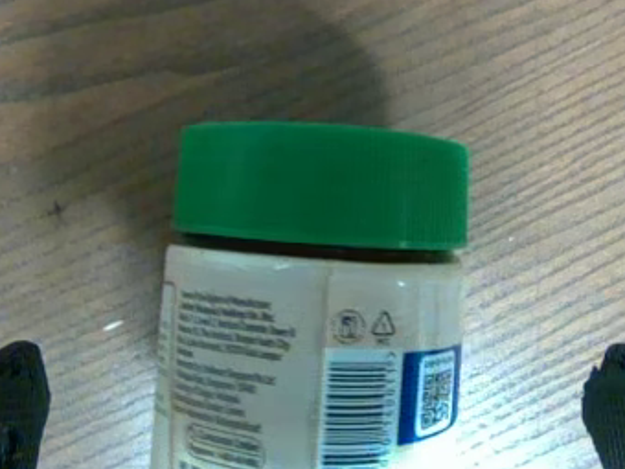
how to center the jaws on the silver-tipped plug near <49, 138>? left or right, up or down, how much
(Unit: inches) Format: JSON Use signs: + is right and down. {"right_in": null, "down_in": null}
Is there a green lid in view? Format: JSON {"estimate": true}
